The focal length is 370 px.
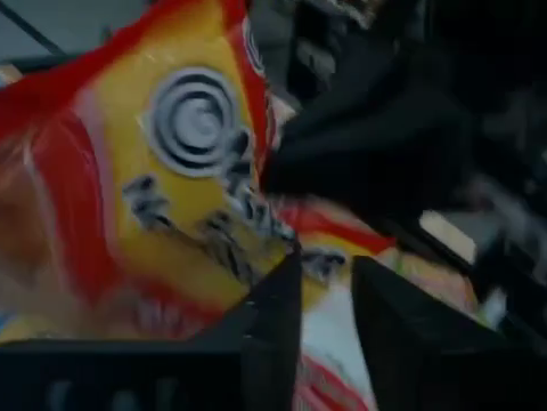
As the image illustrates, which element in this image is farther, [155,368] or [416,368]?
[416,368]

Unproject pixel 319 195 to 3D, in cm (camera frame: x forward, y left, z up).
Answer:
(14.3, -1.8, 0.4)

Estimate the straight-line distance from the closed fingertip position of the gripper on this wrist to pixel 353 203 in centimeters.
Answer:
4.4

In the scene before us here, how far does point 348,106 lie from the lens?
14.7cm

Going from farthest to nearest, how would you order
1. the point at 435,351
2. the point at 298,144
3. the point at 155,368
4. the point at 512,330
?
1. the point at 512,330
2. the point at 298,144
3. the point at 435,351
4. the point at 155,368

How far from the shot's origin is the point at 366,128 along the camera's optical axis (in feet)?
0.458

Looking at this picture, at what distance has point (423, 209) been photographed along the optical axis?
0.150 m

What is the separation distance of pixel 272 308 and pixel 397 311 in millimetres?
24

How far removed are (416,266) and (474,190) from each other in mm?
454

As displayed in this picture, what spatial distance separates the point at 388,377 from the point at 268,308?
0.030m

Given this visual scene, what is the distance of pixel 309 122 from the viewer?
144 millimetres

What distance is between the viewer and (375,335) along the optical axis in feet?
0.269

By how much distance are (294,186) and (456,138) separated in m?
0.063

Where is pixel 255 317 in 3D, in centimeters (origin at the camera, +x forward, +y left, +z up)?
(6.7, 0.3, -2.0)

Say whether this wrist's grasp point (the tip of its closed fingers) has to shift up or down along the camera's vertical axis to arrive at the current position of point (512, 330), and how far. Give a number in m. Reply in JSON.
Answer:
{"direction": "down", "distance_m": 0.184}

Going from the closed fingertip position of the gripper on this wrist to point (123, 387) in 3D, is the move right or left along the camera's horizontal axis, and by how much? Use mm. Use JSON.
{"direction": "left", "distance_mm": 32}

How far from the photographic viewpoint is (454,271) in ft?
1.936

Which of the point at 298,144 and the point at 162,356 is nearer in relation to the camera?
the point at 162,356

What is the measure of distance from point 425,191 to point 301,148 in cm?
5.5

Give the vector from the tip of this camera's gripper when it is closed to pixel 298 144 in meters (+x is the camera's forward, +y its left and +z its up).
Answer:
(0.028, 0.008, 0.043)

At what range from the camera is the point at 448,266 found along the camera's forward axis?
1.951 feet

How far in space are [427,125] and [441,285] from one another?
1.594 ft

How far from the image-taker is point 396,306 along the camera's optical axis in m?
0.071

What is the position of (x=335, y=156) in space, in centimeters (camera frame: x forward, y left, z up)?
(13.6, -2.3, 1.8)

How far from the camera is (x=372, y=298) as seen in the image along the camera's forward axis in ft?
0.271

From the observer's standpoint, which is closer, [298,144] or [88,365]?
[88,365]

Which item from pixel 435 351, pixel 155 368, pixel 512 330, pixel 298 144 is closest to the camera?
pixel 155 368
